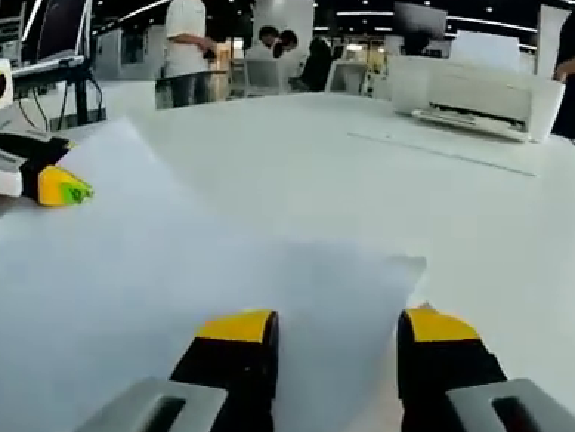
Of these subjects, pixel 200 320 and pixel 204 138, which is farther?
pixel 204 138

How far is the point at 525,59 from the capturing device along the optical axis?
3.753m

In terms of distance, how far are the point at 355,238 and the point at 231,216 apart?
0.285 ft

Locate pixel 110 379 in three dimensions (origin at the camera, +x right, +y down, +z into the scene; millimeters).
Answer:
(-70, 65, 94)

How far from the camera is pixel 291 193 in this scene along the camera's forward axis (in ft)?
0.853

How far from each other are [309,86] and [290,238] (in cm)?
298.1

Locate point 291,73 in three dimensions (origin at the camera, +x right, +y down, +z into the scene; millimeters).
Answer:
(15, -1440, 2935)

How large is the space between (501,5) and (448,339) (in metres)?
6.356

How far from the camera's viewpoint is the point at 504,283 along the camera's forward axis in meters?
0.142

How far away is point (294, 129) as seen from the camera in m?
0.490

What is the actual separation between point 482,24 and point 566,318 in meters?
6.160

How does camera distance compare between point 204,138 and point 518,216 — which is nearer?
point 518,216

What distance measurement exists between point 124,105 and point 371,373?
205.3 cm

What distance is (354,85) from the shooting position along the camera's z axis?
2.639 meters

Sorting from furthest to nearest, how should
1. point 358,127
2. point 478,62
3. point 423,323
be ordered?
point 478,62, point 358,127, point 423,323

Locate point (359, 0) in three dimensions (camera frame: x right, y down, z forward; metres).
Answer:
(1.217, -3.930, 4.612)

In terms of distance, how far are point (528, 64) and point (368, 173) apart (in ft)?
19.336

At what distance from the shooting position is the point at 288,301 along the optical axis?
143mm

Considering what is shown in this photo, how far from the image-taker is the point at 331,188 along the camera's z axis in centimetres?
26.9

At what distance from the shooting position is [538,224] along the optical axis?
19.9 centimetres

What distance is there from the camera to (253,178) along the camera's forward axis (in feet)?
0.946

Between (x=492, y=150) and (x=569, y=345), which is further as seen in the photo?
(x=492, y=150)

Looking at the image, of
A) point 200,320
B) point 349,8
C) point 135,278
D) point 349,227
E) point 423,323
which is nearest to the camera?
point 423,323
